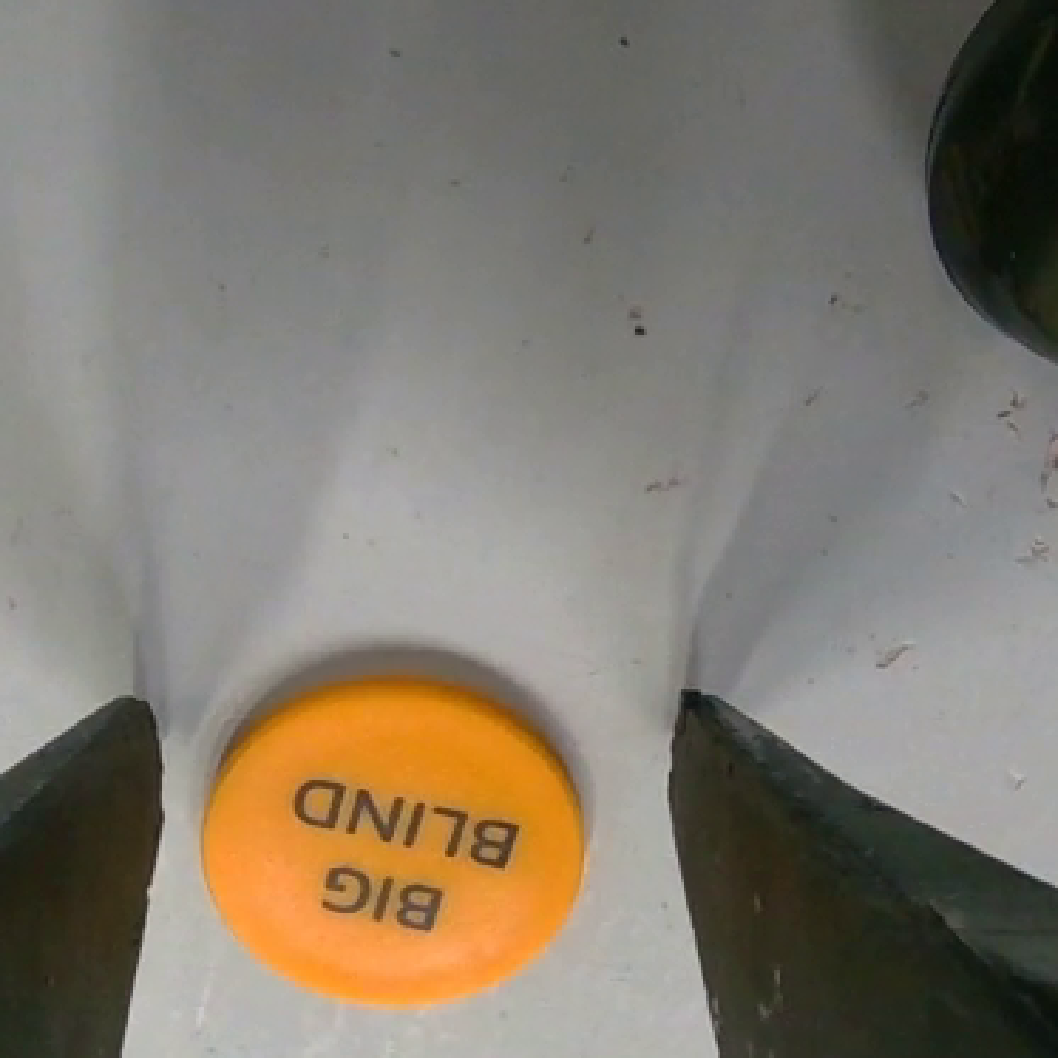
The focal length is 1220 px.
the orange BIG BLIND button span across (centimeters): 4.7
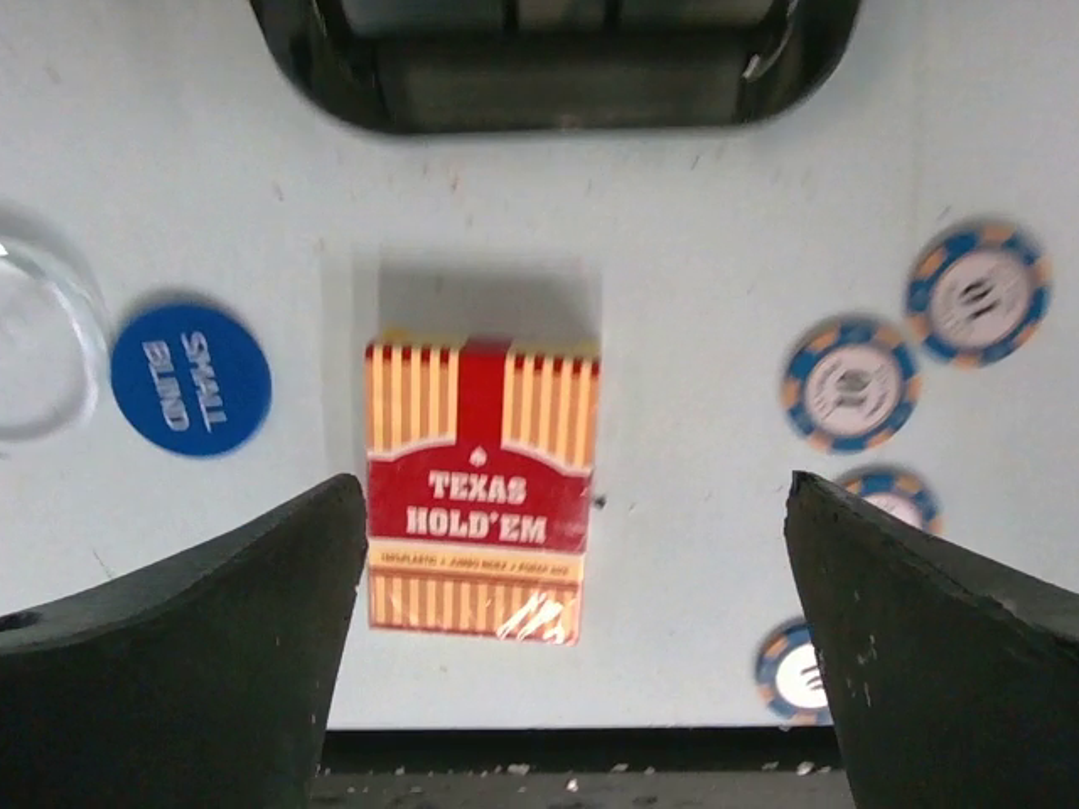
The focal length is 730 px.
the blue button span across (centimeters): 4.9
